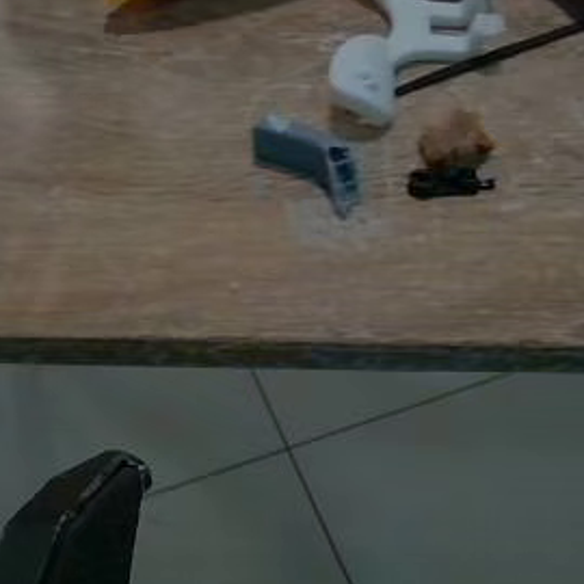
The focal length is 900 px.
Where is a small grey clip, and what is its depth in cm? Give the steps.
Pixel: (312, 161)
Opposite edges: (255, 124), (361, 192)
Apparent span = √((361 − 255)² + (192 − 124)²) = 126 px
True span ≈ 3.4 cm
Depth = focal length × true span / apparent span = 900 × 3.4 / 126 = 24.3 cm
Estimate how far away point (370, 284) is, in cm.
21.1
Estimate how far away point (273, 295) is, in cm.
20.8
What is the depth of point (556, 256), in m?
0.218
